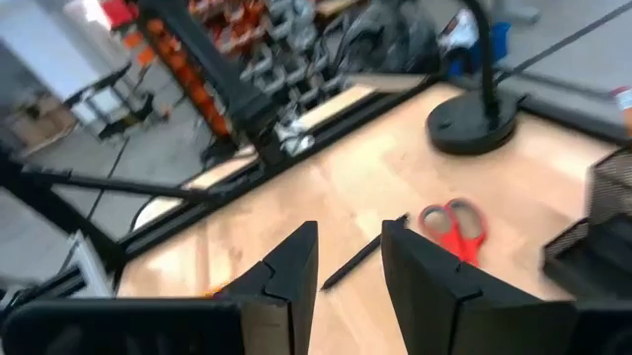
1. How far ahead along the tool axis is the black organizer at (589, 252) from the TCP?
Only counting the approach direction, the black organizer at (589, 252) is forward of the fingertip plane by 159 millimetres.
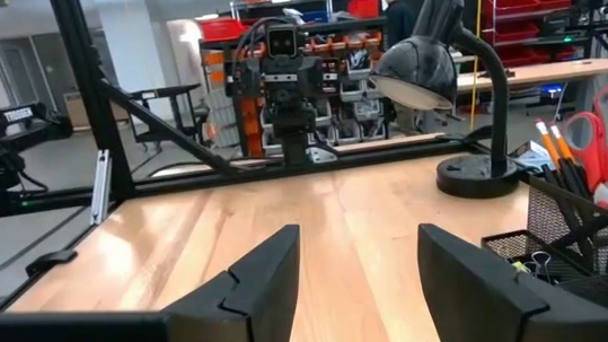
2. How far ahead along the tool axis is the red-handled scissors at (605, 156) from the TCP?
Only counting the approach direction, the red-handled scissors at (605, 156) is forward of the fingertip plane by 218 millimetres.
